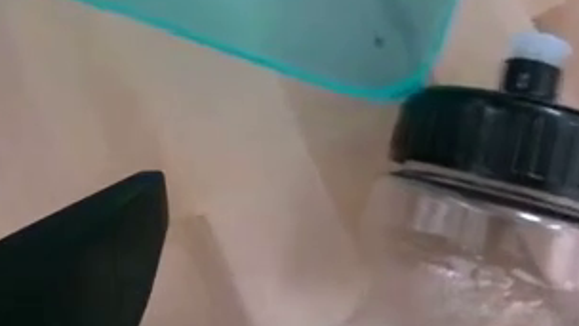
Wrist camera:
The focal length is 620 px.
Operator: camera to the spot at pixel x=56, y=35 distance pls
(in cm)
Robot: 24.4 centimeters
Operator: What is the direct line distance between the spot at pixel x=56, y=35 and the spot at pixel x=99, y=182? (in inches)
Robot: 2.4 inches
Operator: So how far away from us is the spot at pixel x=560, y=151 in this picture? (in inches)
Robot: 5.4 inches
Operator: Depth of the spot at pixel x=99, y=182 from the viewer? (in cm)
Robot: 23.8 centimeters
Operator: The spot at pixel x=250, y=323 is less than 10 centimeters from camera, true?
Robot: No
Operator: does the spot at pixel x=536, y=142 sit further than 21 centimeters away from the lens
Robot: No
